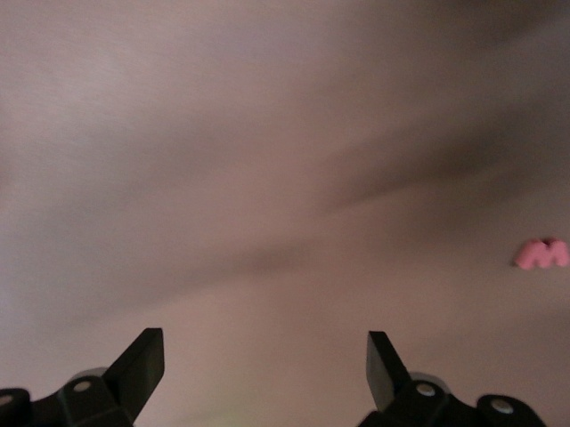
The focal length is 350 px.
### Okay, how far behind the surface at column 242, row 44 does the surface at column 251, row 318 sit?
Estimated 10.2 cm.

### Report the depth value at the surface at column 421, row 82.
Somewhere near 22.1 cm.

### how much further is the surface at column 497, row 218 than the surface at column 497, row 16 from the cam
6.1 cm, approximately.

